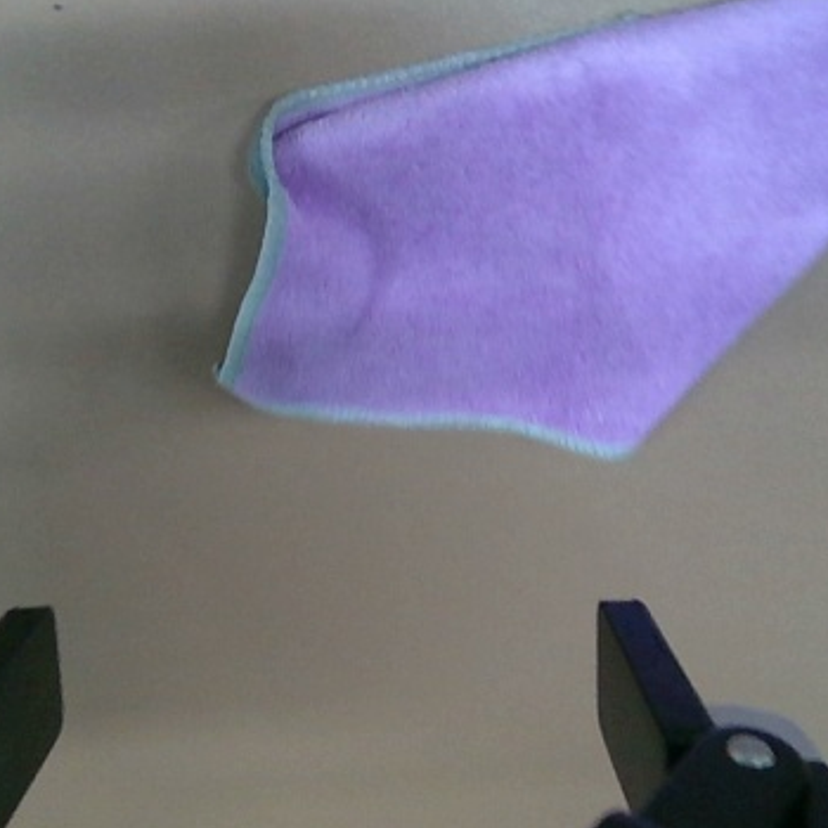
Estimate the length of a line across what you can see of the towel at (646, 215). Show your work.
True size ≈ 12.5 cm
Edge pixels: (601, 23), (687, 390)
Size in the image = √((687 - 601)² + (390 - 23)²) = 377 px
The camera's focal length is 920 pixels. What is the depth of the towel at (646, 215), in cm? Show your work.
Depth = focal length · true size / size in the image = 920 · 12.5 / 377 = 30.5 cm
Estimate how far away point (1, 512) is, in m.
0.327
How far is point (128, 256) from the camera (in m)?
0.301
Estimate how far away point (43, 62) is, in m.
0.284
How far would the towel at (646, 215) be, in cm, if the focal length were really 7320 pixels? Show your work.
Depth = focal length · true size / size in the image = 7320 · 12.5 / 377 = 242.7 cm
